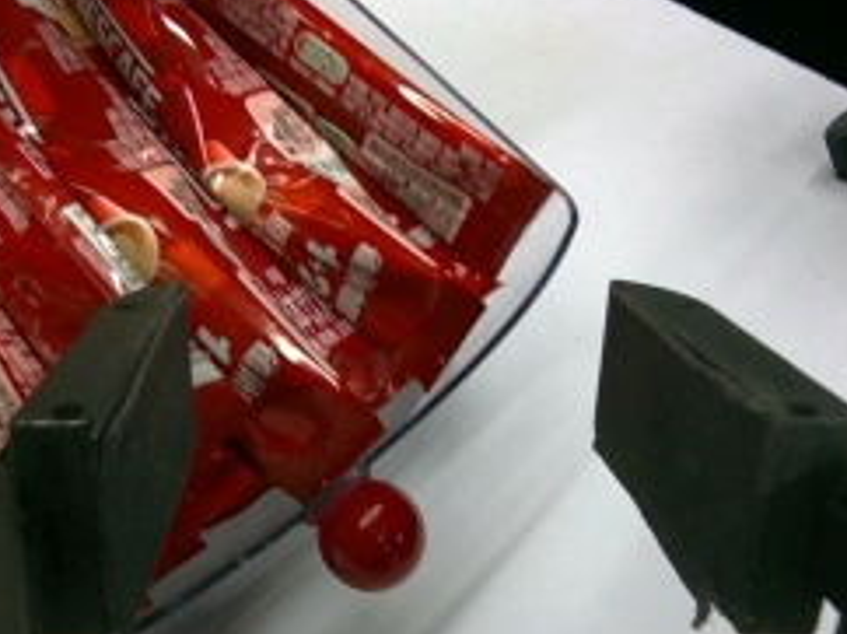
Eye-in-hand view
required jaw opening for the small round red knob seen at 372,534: 1.8 cm
